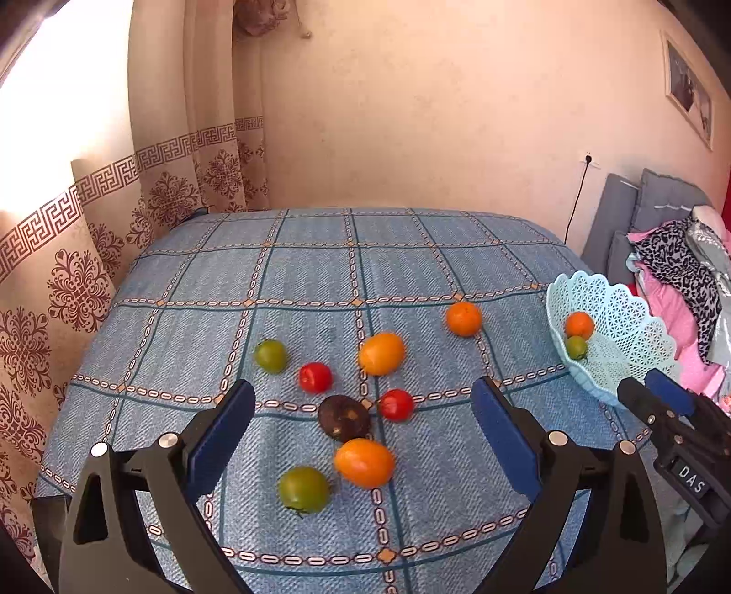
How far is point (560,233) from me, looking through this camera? 48.0 inches.
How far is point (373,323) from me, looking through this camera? 11.8 inches.
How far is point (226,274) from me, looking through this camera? 13.5 inches.
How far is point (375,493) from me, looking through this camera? 6.7 inches.
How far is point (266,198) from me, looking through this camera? 41.8 inches.
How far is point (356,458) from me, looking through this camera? 6.5 inches.
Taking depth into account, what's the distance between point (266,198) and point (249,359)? 38.9 inches.
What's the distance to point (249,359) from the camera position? 9.8 inches.
